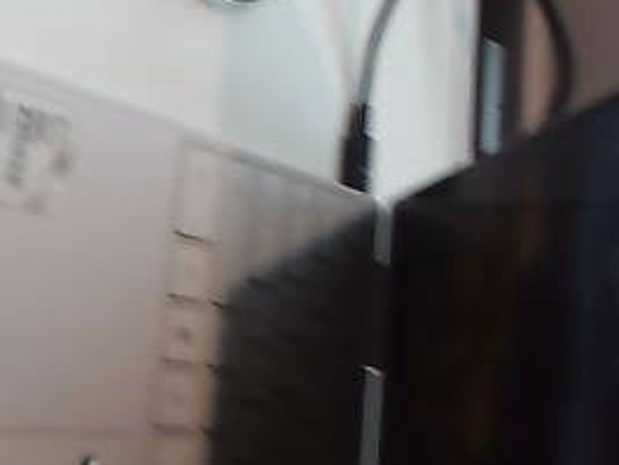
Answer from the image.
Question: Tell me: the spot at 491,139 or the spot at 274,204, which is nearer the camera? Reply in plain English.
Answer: The spot at 274,204 is nearer.

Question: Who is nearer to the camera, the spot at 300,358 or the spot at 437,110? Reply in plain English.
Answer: the spot at 300,358

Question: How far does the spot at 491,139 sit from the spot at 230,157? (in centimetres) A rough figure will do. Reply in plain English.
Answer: I'd say 21 centimetres.

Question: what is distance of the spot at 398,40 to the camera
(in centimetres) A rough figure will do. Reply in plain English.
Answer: Roughly 45 centimetres from the viewpoint.

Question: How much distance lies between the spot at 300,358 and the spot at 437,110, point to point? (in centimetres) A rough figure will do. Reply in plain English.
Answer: About 16 centimetres.

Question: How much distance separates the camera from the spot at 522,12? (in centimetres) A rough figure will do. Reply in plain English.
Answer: 56 centimetres or so.

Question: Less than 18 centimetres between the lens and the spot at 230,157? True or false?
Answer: False.

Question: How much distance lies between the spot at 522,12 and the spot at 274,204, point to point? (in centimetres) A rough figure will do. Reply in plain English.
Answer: Approximately 25 centimetres.

